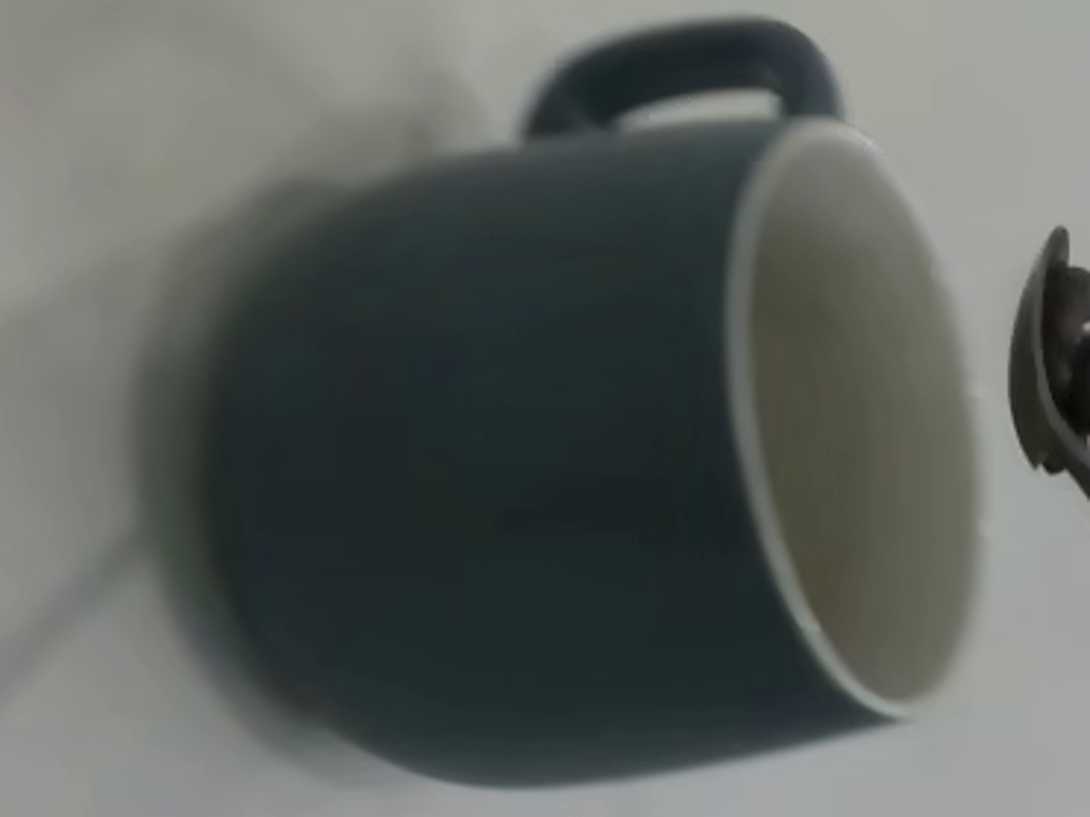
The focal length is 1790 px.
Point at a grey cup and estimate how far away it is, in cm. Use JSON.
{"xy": [503, 462], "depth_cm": 22.6}
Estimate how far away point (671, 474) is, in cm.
21.8
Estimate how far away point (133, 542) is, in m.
0.250
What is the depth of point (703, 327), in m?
0.217
